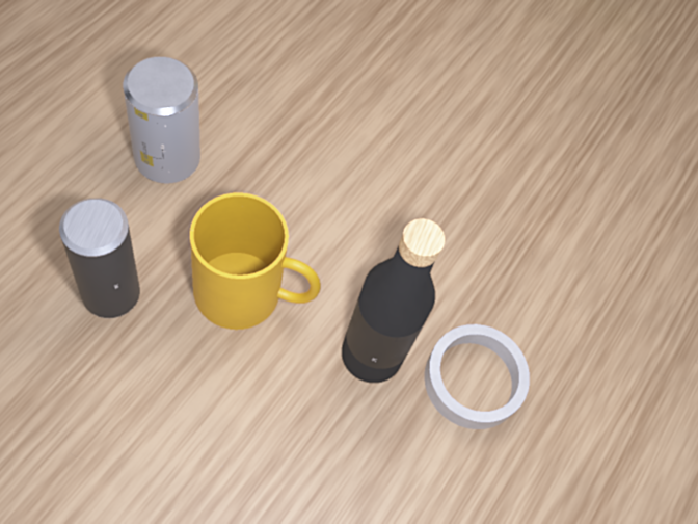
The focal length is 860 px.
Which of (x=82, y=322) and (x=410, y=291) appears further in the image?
(x=82, y=322)

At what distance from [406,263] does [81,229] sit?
0.860ft

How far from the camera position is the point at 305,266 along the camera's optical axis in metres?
0.744

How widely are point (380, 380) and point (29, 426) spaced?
0.309m

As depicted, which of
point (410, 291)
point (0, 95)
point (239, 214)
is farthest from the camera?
point (0, 95)

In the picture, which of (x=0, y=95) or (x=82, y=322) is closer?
(x=82, y=322)

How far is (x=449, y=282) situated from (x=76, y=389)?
1.201 ft

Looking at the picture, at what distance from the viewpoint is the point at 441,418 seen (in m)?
0.799

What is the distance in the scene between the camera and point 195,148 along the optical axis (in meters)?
0.845

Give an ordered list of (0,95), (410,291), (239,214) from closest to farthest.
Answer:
(410,291), (239,214), (0,95)

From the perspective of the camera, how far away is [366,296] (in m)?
0.687

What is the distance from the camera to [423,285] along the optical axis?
658 mm

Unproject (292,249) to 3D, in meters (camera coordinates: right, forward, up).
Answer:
(-0.056, 0.857, 0.013)

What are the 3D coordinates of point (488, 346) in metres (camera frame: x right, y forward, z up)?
(0.135, 0.834, -0.082)

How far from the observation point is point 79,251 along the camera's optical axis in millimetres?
682

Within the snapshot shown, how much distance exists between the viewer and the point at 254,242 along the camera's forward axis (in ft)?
2.686

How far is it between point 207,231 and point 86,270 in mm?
116

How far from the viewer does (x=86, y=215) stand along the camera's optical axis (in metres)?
0.694

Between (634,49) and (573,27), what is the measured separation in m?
0.078

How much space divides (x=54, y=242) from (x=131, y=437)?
206mm

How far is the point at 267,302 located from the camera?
2.563 feet

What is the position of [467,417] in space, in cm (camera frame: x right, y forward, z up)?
(10.7, 77.7, -14.0)
